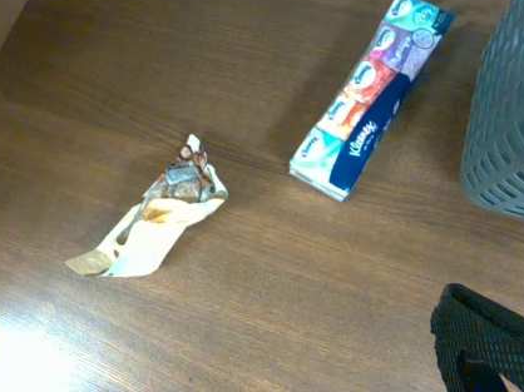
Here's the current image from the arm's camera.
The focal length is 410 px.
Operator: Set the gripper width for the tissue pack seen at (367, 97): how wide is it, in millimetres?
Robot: 67 millimetres
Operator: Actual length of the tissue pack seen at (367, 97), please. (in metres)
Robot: 0.268 metres
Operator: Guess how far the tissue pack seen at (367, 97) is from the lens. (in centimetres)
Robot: 46.8 centimetres
